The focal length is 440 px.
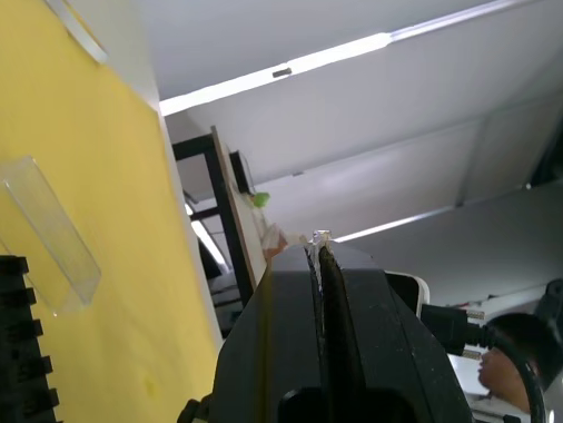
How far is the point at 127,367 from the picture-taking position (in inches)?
12.37

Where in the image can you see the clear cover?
[32, 234]

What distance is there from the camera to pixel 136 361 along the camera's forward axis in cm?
33.3

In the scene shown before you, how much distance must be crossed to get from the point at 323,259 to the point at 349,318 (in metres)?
0.026

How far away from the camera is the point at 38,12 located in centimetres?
35.9

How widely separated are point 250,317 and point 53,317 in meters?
0.205

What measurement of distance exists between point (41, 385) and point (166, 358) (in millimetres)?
232

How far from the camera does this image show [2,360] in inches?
6.41

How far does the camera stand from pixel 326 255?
0.091 metres

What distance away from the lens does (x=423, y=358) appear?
0.204 feet

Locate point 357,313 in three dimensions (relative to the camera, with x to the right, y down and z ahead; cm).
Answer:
(1.2, 1.6, 6.7)

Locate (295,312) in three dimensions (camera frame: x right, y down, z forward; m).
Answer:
(0.002, 0.016, 0.067)

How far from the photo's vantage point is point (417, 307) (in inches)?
7.63

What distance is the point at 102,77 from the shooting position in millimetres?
473
